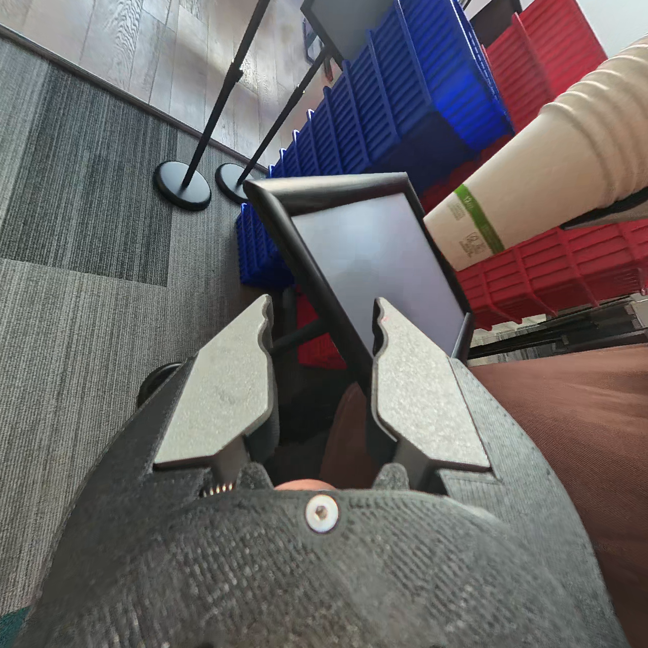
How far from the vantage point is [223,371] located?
0.284ft

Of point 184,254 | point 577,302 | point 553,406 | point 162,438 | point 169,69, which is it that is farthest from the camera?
point 169,69

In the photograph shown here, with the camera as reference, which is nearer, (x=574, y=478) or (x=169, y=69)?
(x=574, y=478)

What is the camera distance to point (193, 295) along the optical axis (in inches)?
45.83

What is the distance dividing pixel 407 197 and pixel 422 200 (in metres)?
0.683

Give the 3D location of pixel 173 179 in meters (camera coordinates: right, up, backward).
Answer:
(-0.679, 0.653, -1.227)

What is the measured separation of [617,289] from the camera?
0.677m

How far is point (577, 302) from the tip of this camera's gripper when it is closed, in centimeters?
91.5

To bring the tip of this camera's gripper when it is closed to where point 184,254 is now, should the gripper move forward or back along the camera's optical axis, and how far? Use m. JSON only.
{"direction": "forward", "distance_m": 1.043}

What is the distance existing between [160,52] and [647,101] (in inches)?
81.89

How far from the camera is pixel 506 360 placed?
10.087ft

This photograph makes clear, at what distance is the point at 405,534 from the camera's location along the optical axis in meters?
0.047

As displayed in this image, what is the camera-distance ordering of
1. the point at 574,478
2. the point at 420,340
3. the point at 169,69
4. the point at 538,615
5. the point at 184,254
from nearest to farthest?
the point at 538,615
the point at 420,340
the point at 574,478
the point at 184,254
the point at 169,69

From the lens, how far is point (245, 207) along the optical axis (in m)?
1.342

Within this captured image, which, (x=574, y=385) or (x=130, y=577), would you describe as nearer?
(x=130, y=577)

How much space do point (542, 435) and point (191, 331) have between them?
1148mm

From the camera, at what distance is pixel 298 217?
0.648 feet

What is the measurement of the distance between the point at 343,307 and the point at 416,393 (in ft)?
0.418

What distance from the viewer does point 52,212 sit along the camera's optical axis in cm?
93.5

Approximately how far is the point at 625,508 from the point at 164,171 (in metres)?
1.589

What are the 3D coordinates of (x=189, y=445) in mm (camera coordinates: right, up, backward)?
(-32, -29, -65)

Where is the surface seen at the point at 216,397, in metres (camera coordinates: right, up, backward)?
(-0.031, -0.021, -0.078)

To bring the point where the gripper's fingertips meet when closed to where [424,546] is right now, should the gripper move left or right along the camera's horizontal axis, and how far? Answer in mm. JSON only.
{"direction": "right", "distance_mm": 17}

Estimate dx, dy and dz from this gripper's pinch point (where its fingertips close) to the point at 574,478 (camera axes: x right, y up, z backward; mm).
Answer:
(198, -137, -63)

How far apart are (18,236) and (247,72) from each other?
1805 millimetres

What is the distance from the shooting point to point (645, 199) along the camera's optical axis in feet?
0.643

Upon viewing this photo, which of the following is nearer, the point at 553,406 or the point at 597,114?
the point at 597,114
